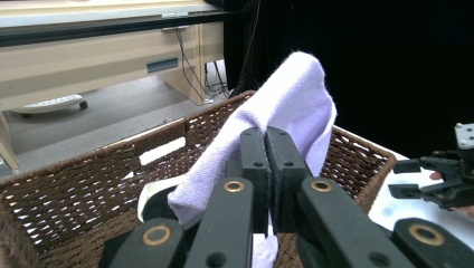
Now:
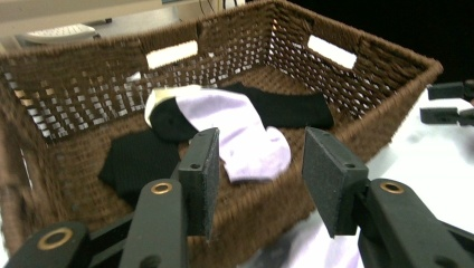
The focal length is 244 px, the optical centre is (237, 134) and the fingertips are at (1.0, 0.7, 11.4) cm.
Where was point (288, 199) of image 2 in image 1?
out of view
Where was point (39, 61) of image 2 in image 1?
[41, 179]
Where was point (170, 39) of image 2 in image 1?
[161, 139]
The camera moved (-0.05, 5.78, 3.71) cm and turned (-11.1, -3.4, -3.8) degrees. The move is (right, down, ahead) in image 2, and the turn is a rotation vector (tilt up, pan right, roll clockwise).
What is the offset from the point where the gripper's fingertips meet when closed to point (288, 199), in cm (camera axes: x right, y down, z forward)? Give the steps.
Match in image 1: out of view, so can't triangulate
Estimated depth: about 18.1 cm
Right of the camera = (x - centre x) * depth / focal length = (288 - 237) * 18.1 / 244 = 3.8 cm
Down from the camera = (y - centre y) * depth / focal length = (199 - 134) * 18.1 / 244 = 4.8 cm
From the fingertips = (right, down, depth) - fingertips = (3.8, 4.8, 18.1) - (1.0, 0.7, 11.4) = (2.8, 4.1, 6.7) cm
Is that point where the fingertips would close? no
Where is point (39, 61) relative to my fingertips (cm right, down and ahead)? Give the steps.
Match in image 1: (41, 179)
Lens distortion: small
With the camera's turn undone = (41, 179) rotated by (11.1, 3.4, 3.8) degrees = (65, 118)
Parallax in y = 118 - 61 = 57 px
Pixels from centre = 118 - 134 = -16 px
Depth = (focal length * move down - pixels from centre * move ahead) / parallax = (244 * 5.78 - (-16) * 3.71) / 57 = (1410.32 - (-59.36)) / 57 = 1469.68 / 57 = 25.8 cm
Right of the camera: about -21.2 cm
Down from the camera: about -7.8 cm
From the fingertips = (right, down, depth) - fingertips = (-21.2, -7.8, 25.8) - (1.0, 0.7, 11.4) = (-22.2, -8.5, 14.4) cm
Is that point where the fingertips would close? no
